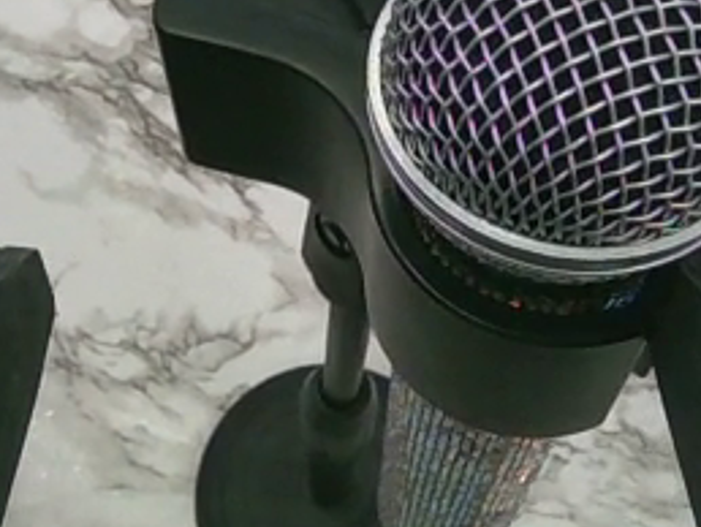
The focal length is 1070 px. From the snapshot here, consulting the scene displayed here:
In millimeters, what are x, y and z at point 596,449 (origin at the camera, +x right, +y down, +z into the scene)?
(109, 81, 479)

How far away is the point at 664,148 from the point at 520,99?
0.056 feet

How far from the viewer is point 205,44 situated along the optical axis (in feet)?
0.58

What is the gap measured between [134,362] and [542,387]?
1.174 ft

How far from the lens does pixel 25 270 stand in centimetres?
14.5

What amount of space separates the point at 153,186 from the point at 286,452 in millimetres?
147

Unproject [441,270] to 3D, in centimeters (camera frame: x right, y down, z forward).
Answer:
(1.2, 0.1, 13.9)

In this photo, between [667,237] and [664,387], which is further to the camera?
[664,387]

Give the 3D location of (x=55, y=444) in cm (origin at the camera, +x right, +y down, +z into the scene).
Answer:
(-12.5, 7.6, 47.0)

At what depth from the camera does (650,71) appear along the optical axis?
0.12 meters

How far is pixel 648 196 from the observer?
0.391ft

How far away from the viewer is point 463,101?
0.12 metres

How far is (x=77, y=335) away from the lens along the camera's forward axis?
49.0 cm

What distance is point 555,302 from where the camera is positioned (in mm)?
136

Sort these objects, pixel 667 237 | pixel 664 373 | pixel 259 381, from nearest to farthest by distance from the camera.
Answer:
pixel 667 237
pixel 664 373
pixel 259 381

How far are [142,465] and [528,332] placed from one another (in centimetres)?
35.6

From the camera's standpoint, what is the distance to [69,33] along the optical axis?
1.813ft

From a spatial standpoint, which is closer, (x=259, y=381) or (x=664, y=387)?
(x=664, y=387)

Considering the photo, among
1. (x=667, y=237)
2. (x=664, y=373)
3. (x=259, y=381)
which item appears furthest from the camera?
(x=259, y=381)

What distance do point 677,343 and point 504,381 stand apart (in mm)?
25

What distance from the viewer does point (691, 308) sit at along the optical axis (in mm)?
130

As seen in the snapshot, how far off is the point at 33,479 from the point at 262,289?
0.13 m
